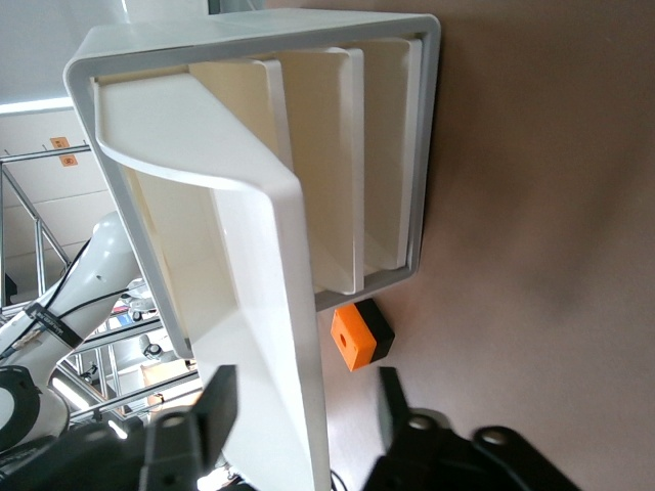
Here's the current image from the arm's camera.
Q: At what distance from the camera does the spot at pixel (113, 53) appear? Tell me briefly.
A: Estimated at 24.7 cm.
Q: Work out whether the spot at pixel (111, 96) or the spot at pixel (492, 174) is the more distant one. Tell me briefly.
A: The spot at pixel (492, 174), I'd say.
Q: How far does the spot at pixel (492, 174) sit from the spot at pixel (90, 47)? Tell me briefly.
A: About 32.5 cm apart.
